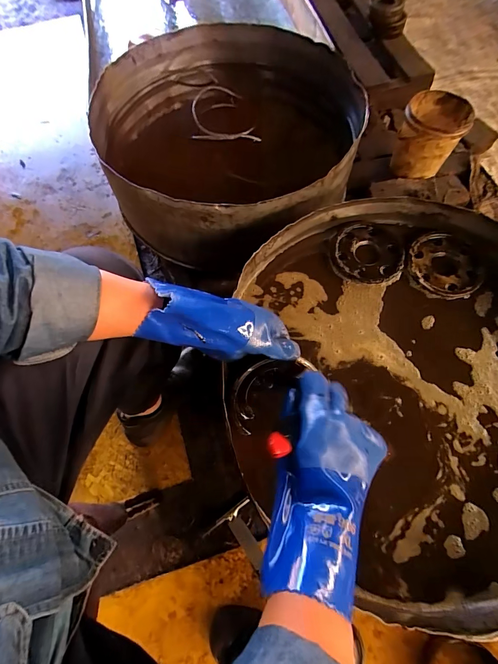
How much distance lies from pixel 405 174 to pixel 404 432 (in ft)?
2.350

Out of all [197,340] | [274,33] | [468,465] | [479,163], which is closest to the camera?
[197,340]

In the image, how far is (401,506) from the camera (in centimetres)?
42.4

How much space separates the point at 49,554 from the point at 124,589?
501 mm

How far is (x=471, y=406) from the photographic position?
46.8 cm

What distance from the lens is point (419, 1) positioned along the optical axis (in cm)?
111.3

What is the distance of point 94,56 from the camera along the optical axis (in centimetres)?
109.3

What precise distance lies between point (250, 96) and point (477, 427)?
90.7cm

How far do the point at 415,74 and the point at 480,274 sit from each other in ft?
2.464

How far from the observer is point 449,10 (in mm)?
1101

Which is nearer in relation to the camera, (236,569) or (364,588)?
(364,588)

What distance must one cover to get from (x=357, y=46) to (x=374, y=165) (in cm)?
44.9

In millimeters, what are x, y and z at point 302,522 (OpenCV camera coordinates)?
(46, 166, 292)

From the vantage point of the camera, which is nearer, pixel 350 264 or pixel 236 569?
pixel 350 264

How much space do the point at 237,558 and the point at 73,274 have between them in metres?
0.598

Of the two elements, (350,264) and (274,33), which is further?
(274,33)

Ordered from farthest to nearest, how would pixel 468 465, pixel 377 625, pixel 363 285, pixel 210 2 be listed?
pixel 210 2 → pixel 377 625 → pixel 363 285 → pixel 468 465

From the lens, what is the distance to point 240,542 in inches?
25.51

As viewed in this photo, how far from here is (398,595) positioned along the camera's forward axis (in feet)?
1.274

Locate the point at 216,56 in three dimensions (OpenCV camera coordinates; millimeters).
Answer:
(-75, -642, 779)

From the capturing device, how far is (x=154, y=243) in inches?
27.43

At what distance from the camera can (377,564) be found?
40.1cm

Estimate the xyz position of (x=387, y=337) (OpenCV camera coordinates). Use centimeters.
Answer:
(21.0, 0.8, 50.8)
